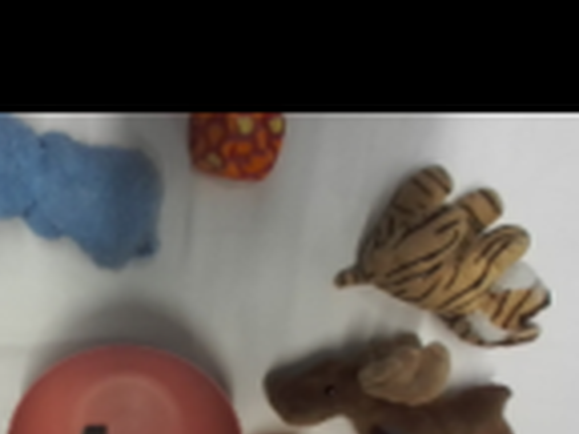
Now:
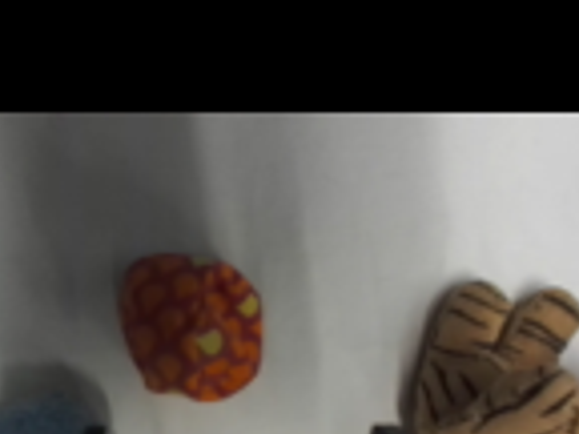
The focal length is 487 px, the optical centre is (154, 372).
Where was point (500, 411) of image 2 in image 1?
[412, 230]
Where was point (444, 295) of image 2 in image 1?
[413, 174]
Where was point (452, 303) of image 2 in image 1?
[416, 176]
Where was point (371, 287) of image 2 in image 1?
[364, 152]
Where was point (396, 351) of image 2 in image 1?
[367, 205]
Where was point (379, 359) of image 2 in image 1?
[355, 208]
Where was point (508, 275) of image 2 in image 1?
[462, 173]
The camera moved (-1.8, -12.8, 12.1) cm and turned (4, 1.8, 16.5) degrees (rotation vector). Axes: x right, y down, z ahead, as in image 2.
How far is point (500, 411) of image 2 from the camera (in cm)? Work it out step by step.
Same point in image 1: (412, 230)
Lens distortion: small
Corrected for the turn = (412, 230) rotated by (-4, -1.8, -16.5) degrees = (343, 205)
Shift in y = 205 − 411 = -206 px
Pixels from centre = 205 − 372 = -167 px
Depth = (focal length × move down − pixels from centre × move ahead) ÷ shift = (487 × (-12.8) − (-167) × 12.1) ÷ (-206) = (-6233.6 − (-2020.7)) ÷ (-206) = -4212.9 ÷ (-206) = 20.5 cm
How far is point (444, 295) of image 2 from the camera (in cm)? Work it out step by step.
Same point in image 1: (413, 174)
Lens distortion: small
Corrected for the turn = (413, 174) rotated by (-4, -1.8, -16.5) degrees = (328, 155)
Shift in y = 155 − 295 = -140 px
Pixels from centre = 155 − 372 = -217 px
Depth = (focal length × move down − pixels from centre × move ahead) ÷ shift = (487 × (-12.8) − (-217) × 12.1) ÷ (-140) = (-6233.6 − (-2625.7)) ÷ (-140) = -3607.9 ÷ (-140) = 25.8 cm
